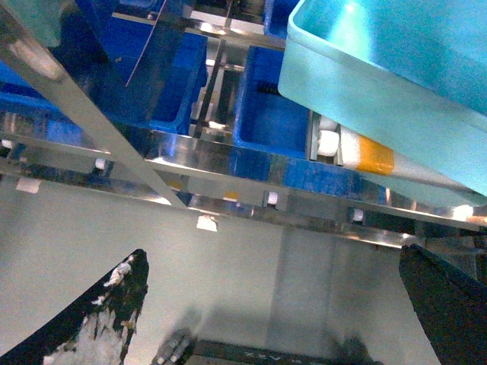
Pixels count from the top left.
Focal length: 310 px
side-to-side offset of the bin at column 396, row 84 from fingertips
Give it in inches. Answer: Something like 4.6 inches to the right.
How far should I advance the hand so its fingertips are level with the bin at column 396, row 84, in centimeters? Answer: Roughly 19.8 centimeters ahead of the tips.
